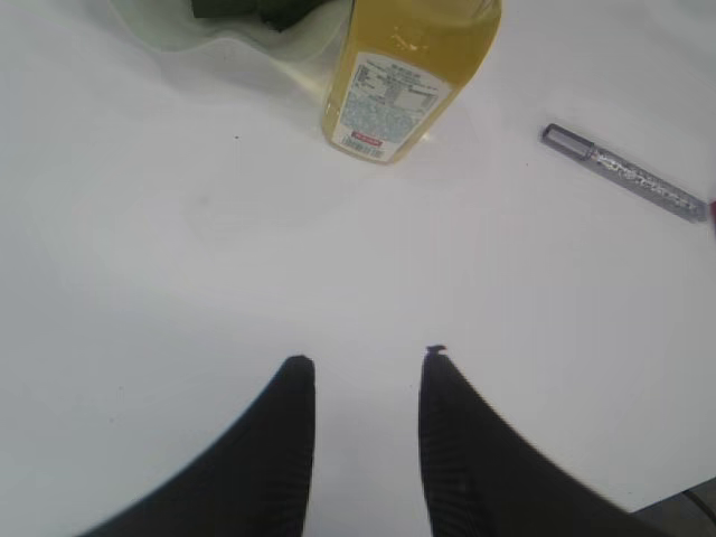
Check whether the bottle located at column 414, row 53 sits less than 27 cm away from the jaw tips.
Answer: yes
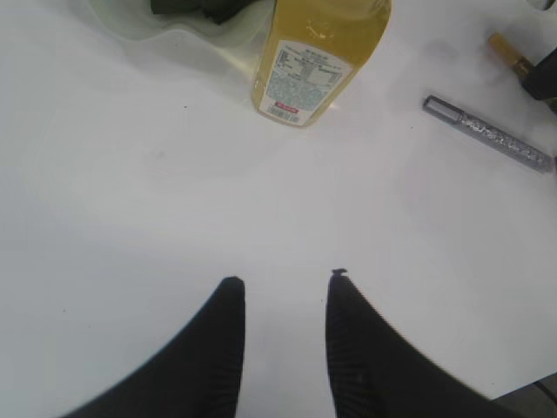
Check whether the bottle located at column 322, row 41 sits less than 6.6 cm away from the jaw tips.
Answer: no
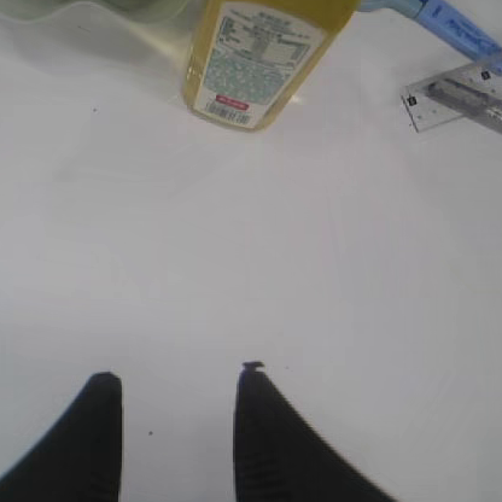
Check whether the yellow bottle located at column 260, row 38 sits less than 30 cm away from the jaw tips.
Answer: yes
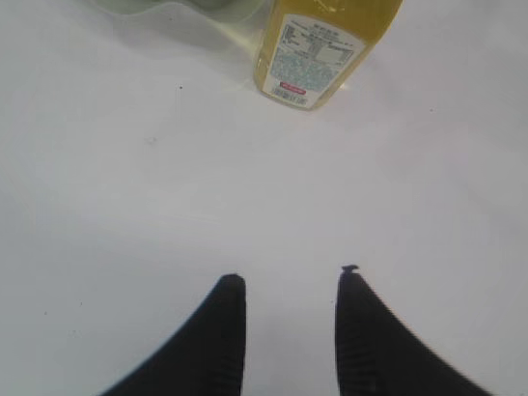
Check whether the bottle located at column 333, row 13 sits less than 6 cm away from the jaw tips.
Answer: no
